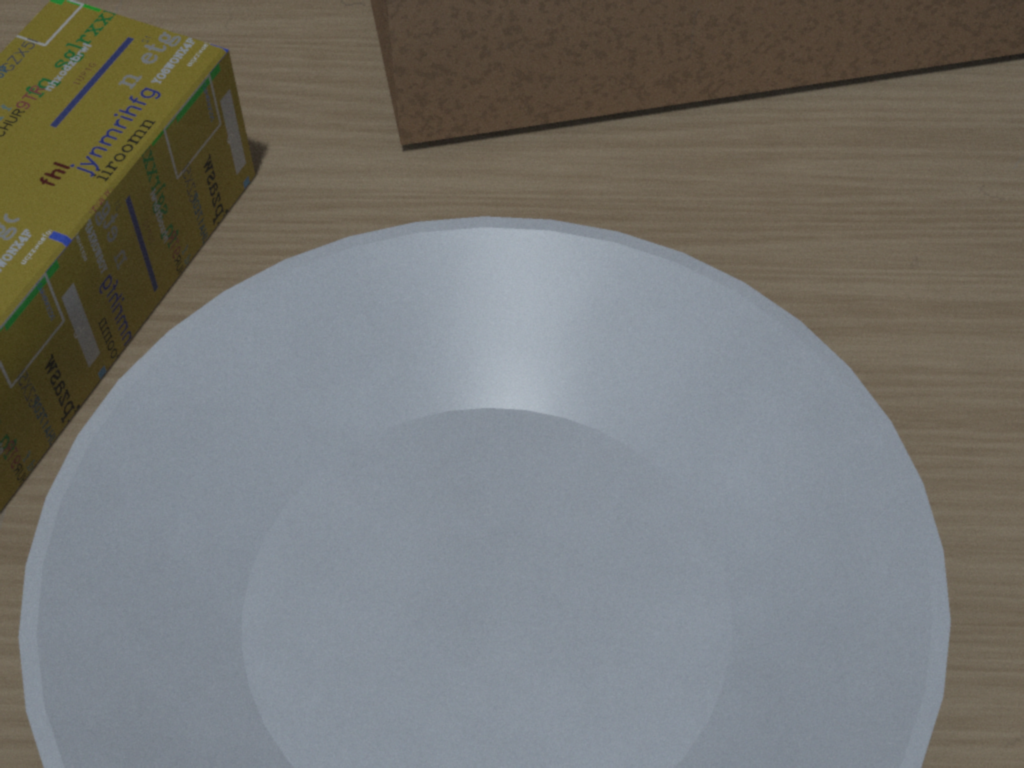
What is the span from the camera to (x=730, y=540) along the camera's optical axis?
0.292 metres

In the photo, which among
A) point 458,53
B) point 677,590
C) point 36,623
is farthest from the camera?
point 458,53

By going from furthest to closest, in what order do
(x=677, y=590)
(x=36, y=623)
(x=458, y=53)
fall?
1. (x=458, y=53)
2. (x=677, y=590)
3. (x=36, y=623)

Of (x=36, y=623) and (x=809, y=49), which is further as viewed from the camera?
(x=809, y=49)

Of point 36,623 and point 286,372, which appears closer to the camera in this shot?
point 36,623

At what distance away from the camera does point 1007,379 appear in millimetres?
320

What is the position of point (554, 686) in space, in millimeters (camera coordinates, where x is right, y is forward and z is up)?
(8, 277, -54)

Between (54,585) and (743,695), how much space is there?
0.123m

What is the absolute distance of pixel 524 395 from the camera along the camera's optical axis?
31.3cm

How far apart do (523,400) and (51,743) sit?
0.113 m

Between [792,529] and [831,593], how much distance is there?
0.016 meters

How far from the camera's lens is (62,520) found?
0.278 m

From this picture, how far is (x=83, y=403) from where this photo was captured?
32.0 cm

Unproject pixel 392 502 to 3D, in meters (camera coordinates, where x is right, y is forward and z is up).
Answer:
(-0.023, 0.300, -0.023)

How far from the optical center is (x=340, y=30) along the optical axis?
0.387 meters

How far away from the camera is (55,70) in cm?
32.2

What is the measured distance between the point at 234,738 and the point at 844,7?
0.686 ft

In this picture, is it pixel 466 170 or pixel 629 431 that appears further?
pixel 466 170

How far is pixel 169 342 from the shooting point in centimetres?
30.0

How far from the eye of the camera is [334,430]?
308 mm

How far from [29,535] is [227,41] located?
5.66 inches

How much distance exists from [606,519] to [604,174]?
0.312 ft

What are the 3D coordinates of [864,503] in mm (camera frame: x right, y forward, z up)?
(64, 282, -22)
